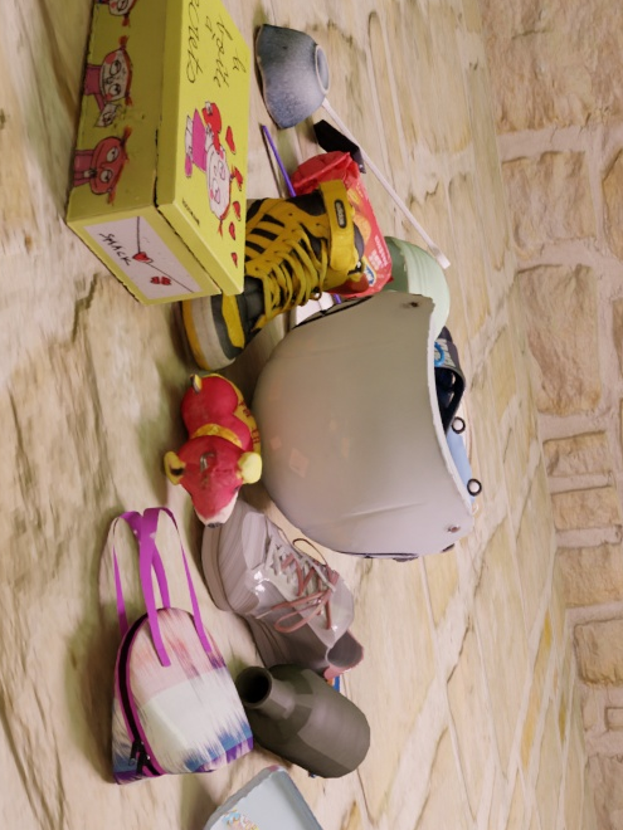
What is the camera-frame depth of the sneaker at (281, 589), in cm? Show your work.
Opposite edges: (210, 525), (335, 679)
Real size across the line of sight ≈ 16.3 cm
Size in the image = √((335 - 210)² + (679 - 525)²) = 198 px
Focal length ≈ 1150 px
Depth = focal length · real size / size in the image = 1150 · 16.3 / 198 = 94.7 cm
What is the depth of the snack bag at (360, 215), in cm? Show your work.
Opposite edges: (322, 152), (365, 297)
Real size across the line of sight ≈ 16.2 cm
Size in the image = √((365 - 322)² + (297 - 152)²) = 151 px
Depth = focal length · real size / size in the image = 1150 · 16.2 / 151 = 123.4 cm
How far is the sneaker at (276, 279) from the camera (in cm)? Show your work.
Opposite edges: (184, 333), (373, 224)
Real size across the line of sight ≈ 18.0 cm
Size in the image = √((373 - 184)² + (333 - 224)²) = 218 px
Depth = focal length · real size / size in the image = 1150 · 18.0 / 218 = 95.0 cm
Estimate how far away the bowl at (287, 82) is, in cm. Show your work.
Opposite edges: (277, 25), (293, 128)
Real size across the line of sight ≈ 10.6 cm
Size in the image = √((293 - 277)² + (128 - 25)²) = 104 px
Depth = focal length · real size / size in the image = 1150 · 10.6 / 104 = 117.2 cm
